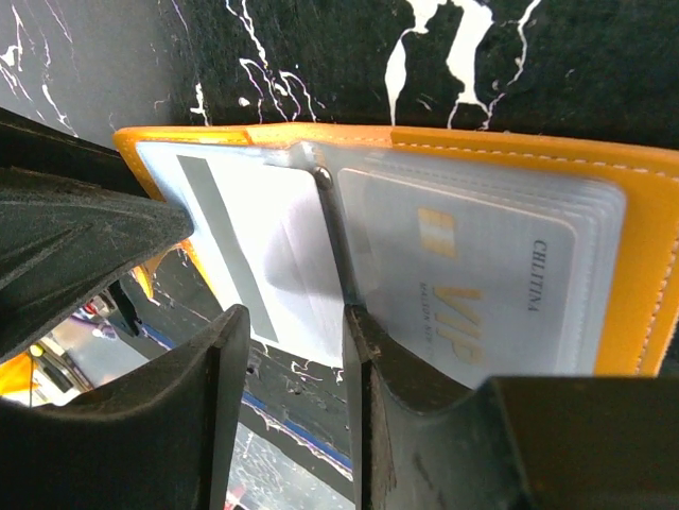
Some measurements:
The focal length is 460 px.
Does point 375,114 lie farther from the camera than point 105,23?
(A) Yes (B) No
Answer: B
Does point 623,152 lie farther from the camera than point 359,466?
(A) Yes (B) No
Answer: B
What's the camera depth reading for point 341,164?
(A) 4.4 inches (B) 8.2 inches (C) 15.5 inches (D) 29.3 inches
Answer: A
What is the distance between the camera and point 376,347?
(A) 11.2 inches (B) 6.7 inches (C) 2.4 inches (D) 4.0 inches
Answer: D
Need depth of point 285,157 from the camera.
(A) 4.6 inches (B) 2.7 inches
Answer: A
